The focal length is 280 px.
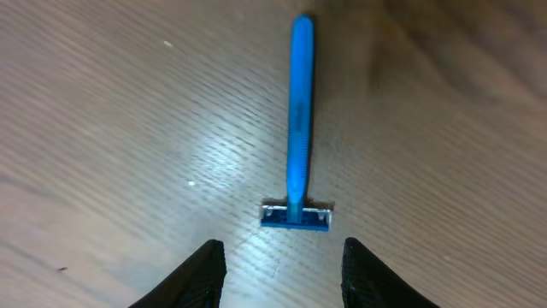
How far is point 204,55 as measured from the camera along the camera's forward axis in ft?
0.472

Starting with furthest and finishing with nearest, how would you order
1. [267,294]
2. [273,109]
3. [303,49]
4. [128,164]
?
[267,294] → [128,164] → [273,109] → [303,49]

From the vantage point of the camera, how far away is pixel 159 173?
17.1cm

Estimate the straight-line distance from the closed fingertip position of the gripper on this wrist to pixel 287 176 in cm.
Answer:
6.4

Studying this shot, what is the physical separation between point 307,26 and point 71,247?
0.220 meters

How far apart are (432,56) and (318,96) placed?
0.057m

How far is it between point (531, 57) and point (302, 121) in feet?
0.361

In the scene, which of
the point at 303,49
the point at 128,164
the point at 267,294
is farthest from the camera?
the point at 267,294

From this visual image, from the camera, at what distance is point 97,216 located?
188mm

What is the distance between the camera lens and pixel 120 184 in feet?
0.581

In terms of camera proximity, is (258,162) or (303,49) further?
(258,162)

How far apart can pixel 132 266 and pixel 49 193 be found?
0.246 ft

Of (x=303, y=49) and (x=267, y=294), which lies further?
(x=267, y=294)

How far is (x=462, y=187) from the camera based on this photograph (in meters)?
0.153

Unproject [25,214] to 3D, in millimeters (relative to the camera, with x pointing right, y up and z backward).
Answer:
(-177, -42, -194)

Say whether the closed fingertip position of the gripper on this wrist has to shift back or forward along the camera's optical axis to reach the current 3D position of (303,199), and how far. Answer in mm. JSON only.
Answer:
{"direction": "forward", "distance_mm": 70}

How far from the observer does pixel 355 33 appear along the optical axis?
0.435 feet

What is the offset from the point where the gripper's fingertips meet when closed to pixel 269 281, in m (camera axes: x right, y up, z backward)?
(-0.003, -0.054, -0.096)

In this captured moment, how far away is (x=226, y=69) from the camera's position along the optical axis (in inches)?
5.71

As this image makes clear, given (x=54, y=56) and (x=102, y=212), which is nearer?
(x=54, y=56)

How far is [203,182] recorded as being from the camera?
17.0cm

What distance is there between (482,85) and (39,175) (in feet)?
0.873

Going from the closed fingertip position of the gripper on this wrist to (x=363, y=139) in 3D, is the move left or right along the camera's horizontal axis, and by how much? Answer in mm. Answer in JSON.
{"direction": "right", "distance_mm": 48}

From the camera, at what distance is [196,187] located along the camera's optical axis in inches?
6.75

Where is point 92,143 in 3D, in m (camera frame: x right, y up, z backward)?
(-0.112, 0.007, -0.169)

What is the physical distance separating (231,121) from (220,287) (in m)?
0.088

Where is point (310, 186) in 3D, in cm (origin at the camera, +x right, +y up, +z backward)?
(2.0, -1.8, -16.3)
